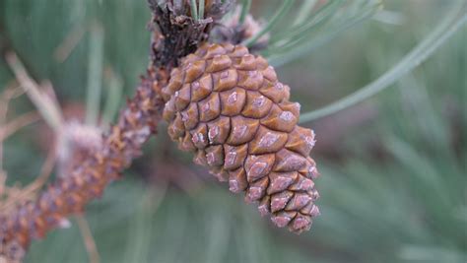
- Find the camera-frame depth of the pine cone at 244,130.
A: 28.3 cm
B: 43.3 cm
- A
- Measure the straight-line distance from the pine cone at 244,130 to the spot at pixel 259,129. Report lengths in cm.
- 0.5 cm.
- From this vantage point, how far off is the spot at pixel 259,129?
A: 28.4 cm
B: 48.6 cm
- A
